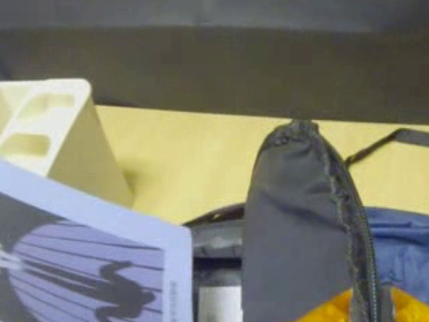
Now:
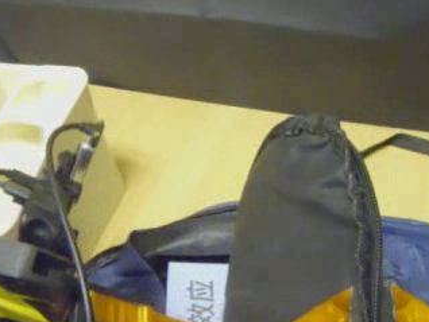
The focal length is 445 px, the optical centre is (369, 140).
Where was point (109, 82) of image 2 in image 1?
[114, 101]
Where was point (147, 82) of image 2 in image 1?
[150, 97]
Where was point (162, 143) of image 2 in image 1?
[167, 154]
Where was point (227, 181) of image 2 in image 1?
[232, 186]
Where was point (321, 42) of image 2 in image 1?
[317, 42]
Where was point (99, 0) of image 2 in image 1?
[97, 19]
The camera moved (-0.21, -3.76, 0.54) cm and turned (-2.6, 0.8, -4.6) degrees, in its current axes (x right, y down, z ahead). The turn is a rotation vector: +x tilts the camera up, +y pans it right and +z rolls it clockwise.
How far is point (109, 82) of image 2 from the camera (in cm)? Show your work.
In image 1: (114, 101)
Lens distortion: too large to triangulate
Depth ~ 75.8 cm
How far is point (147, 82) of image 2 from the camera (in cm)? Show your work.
In image 1: (150, 97)
Lens distortion: too large to triangulate
Depth ~ 73.7 cm
